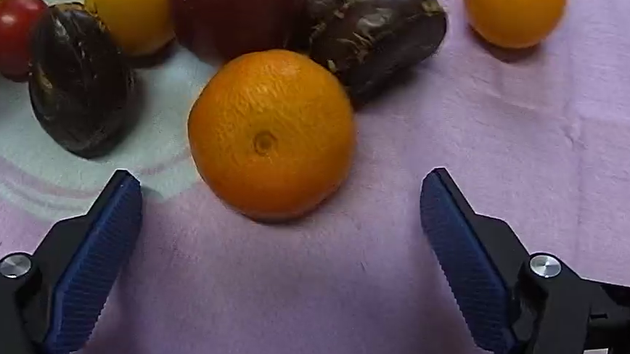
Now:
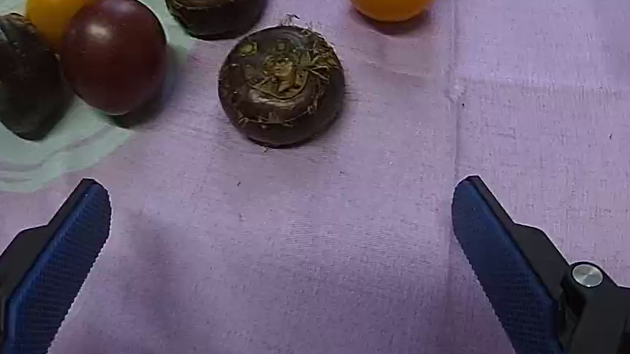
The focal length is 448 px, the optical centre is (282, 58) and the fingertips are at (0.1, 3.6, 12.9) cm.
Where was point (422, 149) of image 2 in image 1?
[547, 192]
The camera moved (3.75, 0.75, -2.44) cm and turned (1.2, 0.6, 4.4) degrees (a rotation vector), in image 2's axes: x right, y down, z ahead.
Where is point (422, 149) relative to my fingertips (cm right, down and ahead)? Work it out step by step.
Same point in image 1: (547, 192)
Lens distortion: too large to triangulate
Depth by eye ≈ 14.1 cm
Right of the camera ≈ 4.6 cm
Down from the camera ≈ 3.0 cm
Offset = (right, down, depth) - fingertips = (4.6, 3.0, 14.1) - (0.1, 3.6, 12.9) = (4.5, -0.6, 1.2) cm
Between the fingers? maybe
